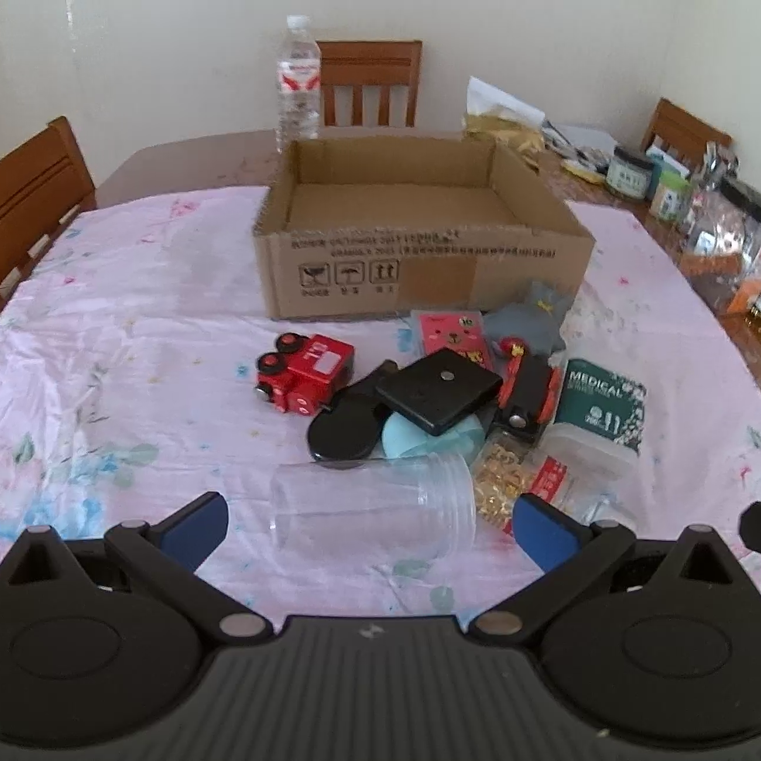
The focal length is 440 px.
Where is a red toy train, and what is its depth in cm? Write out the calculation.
Position in the image: (299, 376)
Opposite edges: (256, 367), (350, 379)
Size in the image = sqrt((350 - 256)^2 + (379 - 367)^2) = 95 px
Real size: about 5.8 cm
Depth = focal length * real size / size in the image = 440 * 5.8 / 95 = 26.9 cm
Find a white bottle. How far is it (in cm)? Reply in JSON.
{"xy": [299, 57], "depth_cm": 45.2}
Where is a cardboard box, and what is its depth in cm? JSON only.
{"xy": [325, 247], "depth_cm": 27.5}
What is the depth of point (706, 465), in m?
0.246
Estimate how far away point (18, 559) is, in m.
0.063
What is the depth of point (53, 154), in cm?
45.9
